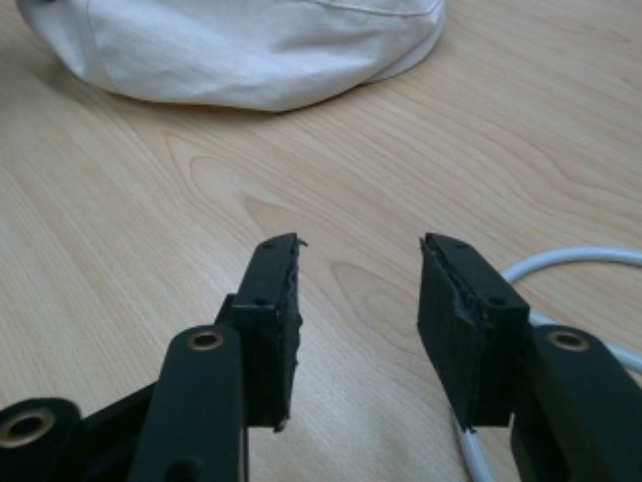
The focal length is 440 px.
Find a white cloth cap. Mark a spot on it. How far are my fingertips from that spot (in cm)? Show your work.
Where the fingertips would meet: at (358, 266), depth ≈ 11.2 cm
White cloth cap: at (251, 55), depth ≈ 23.2 cm
Forward = object depth - fingertip depth = 23.2 - 11.2 = 12.0 cm
Right of the fingertips ≈ -4.7 cm
Down from the fingertips ≈ -10.5 cm
Total distance = √(forward² + right² + down²) = √(12.0² + (-4.7)² + (-10.5)²) = 16.6 cm
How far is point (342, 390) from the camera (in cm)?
14.8
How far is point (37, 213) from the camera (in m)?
0.203
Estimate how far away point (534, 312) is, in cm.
16.5
